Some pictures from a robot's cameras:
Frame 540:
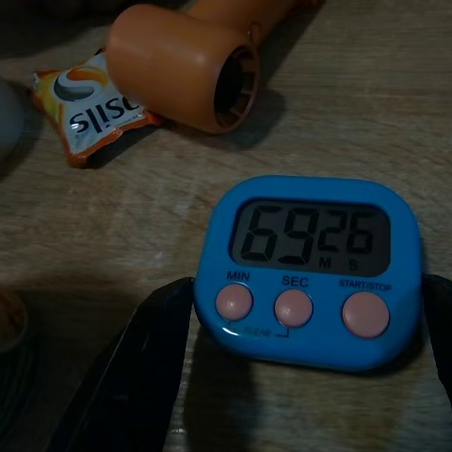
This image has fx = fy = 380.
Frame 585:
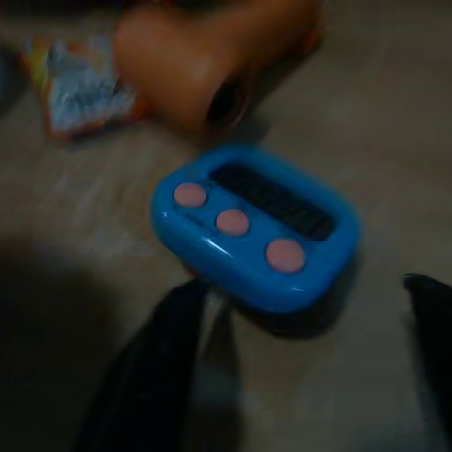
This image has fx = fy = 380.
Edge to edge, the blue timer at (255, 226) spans 6.4 cm.
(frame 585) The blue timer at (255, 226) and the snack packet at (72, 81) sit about 11.8 cm from each other.
